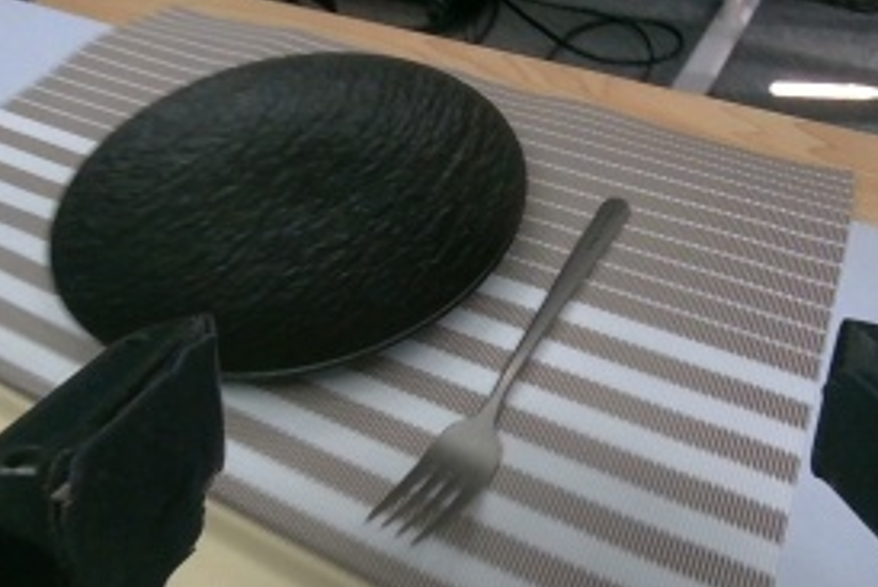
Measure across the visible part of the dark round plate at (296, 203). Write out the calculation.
Real size ≈ 20.3 cm
Edge pixels: (58, 291), (514, 138)
Apparent size = √((514 - 58)² + (291 - 138)²) = 481 px
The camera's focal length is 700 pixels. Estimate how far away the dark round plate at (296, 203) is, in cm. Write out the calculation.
Depth = focal length · real size / apparent size = 700 · 20.3 / 481 = 29.5 cm
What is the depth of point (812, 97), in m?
1.39
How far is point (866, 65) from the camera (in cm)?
145.5
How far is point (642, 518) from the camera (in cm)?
22.8
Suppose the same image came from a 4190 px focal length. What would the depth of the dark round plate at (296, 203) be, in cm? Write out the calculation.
Depth = focal length · real size / apparent size = 4190 · 20.3 / 481 = 176.8 cm
